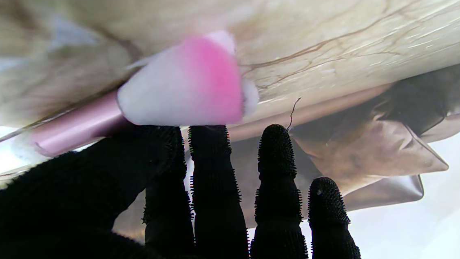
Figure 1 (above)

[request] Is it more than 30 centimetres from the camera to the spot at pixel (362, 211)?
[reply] Yep
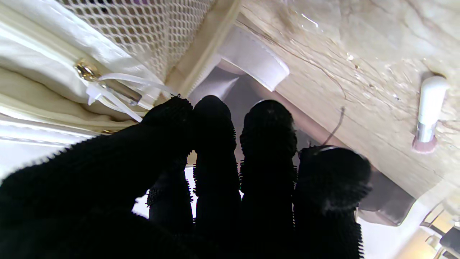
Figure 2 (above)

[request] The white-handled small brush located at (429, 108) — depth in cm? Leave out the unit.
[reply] 12.5
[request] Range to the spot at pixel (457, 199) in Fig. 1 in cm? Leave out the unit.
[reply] 36.4
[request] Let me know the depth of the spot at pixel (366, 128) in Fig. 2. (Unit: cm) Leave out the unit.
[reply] 26.9
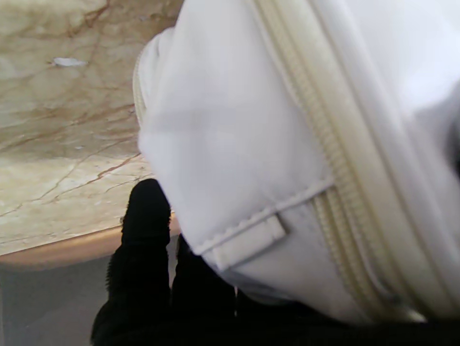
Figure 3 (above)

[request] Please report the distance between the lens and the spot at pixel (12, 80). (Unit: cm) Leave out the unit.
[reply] 12.3
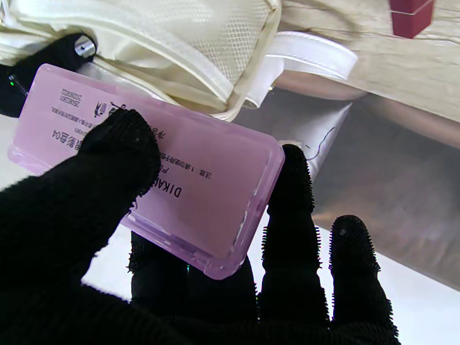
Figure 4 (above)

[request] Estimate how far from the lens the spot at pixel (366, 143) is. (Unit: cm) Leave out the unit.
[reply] 41.0
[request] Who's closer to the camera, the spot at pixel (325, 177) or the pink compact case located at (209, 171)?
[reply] pink compact case located at (209, 171)
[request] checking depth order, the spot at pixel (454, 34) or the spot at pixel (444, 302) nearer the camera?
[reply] spot at pixel (454, 34)
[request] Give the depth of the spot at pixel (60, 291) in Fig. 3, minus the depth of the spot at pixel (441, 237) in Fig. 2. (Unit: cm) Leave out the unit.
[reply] -14.9
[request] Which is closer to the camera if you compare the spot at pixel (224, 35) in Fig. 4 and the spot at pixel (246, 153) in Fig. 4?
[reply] spot at pixel (246, 153) in Fig. 4
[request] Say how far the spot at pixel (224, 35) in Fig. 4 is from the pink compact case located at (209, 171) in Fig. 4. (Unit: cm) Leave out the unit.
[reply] 13.2
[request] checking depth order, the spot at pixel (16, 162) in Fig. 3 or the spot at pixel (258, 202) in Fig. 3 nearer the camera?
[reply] spot at pixel (258, 202) in Fig. 3
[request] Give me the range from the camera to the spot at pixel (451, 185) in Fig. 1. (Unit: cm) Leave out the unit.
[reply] 36.9
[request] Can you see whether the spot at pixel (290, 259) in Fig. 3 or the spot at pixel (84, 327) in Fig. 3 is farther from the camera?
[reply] spot at pixel (84, 327) in Fig. 3
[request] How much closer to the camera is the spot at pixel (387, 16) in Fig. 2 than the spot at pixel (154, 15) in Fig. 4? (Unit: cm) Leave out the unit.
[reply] 8.7
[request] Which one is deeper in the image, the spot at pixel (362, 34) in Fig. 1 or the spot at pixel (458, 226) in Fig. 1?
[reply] spot at pixel (458, 226) in Fig. 1
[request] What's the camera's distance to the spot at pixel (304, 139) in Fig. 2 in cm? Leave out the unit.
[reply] 44.7
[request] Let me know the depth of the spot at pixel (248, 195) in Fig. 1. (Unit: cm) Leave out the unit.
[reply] 46.2
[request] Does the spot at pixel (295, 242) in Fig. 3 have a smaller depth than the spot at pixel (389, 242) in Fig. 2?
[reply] Yep
